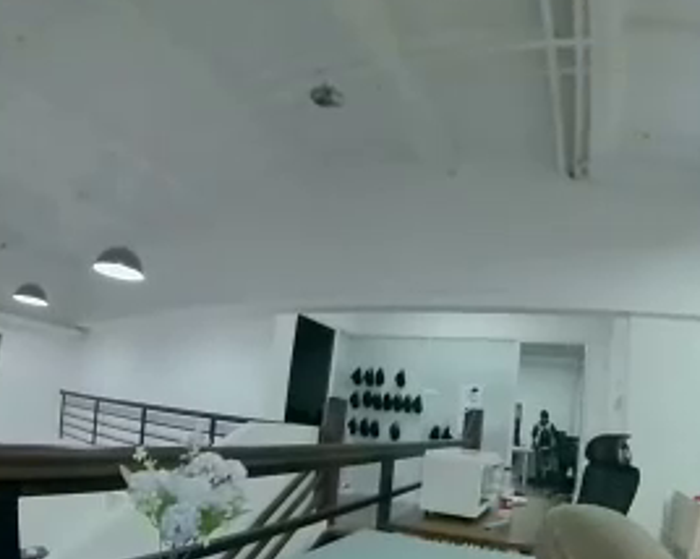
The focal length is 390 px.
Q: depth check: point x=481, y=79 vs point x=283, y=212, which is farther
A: point x=283, y=212
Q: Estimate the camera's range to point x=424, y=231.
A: 3.76 meters
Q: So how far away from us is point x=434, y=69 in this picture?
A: 2.95 meters
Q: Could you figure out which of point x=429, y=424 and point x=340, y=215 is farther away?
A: point x=429, y=424
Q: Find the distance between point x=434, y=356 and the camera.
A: 5.33 meters
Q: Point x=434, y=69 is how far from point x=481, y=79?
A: 0.36 meters
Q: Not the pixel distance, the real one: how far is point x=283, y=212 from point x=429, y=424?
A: 3.28 meters
